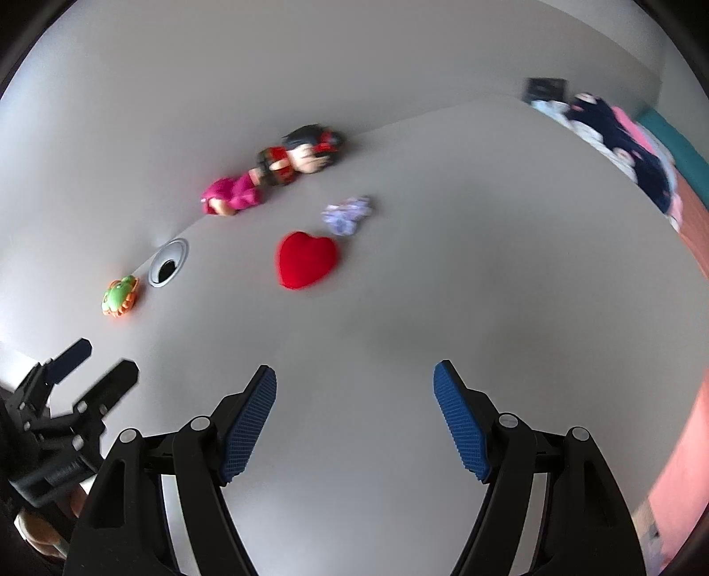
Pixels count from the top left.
Input: What distance separates the desk @ [399, 310] from the point at [406, 369]?
(A) 2 cm
(B) 4 cm
(C) 7 cm
Output: (B) 4 cm
Input: What distance separates the point at [149, 161] from the point at [294, 313]?
(A) 23 cm
(B) 15 cm
(C) 10 cm
(D) 35 cm
Output: (A) 23 cm
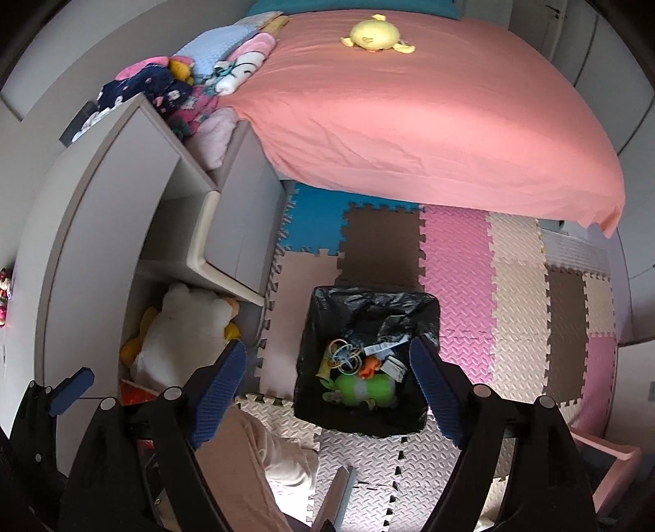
Input: What distance separates the black plastic bag @ [310, 393] from the salmon-pink sheet @ [430, 122]?
(A) 43 cm
(B) 81 cm
Output: (B) 81 cm
Input: What distance separates the lime-green soft toy @ [364, 388] from the point at [344, 327]?
(A) 38 cm
(B) 74 cm
(C) 19 cm
Output: (C) 19 cm
